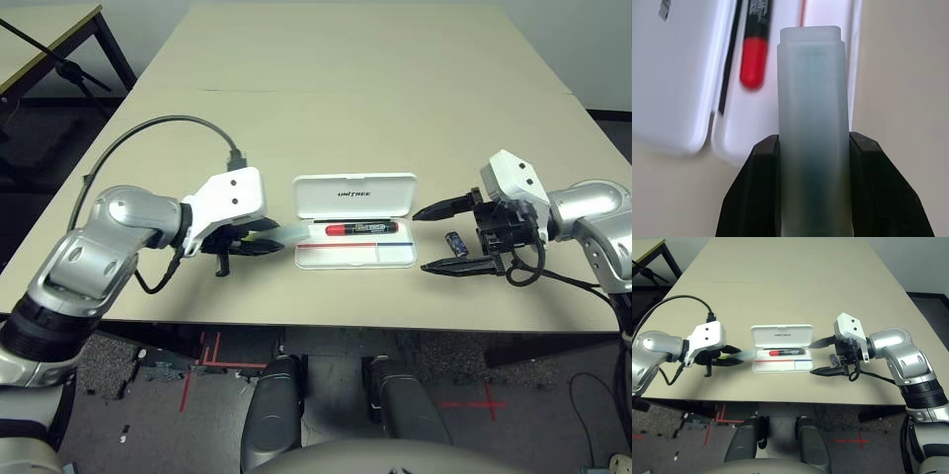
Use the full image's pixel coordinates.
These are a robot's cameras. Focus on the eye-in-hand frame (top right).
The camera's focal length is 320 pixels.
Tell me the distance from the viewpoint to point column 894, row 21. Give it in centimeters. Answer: approx. 21.5 centimeters
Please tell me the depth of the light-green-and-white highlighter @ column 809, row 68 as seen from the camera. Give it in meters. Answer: approx. 0.109 meters
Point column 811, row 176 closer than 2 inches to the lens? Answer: no
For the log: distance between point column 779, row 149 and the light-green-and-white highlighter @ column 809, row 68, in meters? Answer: approx. 0.030 meters
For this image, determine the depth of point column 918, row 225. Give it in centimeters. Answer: approx. 7.2 centimeters
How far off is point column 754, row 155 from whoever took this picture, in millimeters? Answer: approx. 98 millimeters
